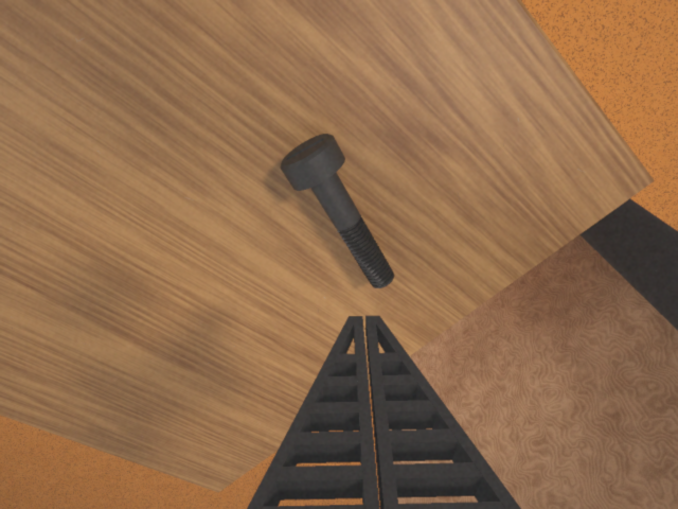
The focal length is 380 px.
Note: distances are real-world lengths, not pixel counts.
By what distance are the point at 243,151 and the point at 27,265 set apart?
205 mm

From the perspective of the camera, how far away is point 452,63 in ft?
0.740

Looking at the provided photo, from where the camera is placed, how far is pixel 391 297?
1.066 ft

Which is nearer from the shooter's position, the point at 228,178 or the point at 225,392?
the point at 228,178

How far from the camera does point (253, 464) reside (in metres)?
0.473

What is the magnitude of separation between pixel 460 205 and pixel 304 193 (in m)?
0.112

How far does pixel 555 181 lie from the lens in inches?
10.54

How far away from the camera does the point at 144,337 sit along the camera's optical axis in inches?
13.74

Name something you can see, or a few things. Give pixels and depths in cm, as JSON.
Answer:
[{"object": "bolt", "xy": [335, 199], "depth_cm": 24.3}]

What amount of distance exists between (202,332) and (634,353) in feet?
1.923

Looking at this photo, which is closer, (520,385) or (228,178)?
(228,178)

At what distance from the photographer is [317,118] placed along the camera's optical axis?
24.2cm

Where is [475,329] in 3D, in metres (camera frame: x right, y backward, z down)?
(0.286, -0.808, 0.157)

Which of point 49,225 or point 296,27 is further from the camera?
point 49,225

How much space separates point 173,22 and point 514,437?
0.693 meters

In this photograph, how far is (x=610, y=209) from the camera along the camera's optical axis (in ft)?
0.919

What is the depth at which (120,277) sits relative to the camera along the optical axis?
0.311 m

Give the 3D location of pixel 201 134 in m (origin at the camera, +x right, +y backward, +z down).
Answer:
(-0.088, -0.247, -0.077)
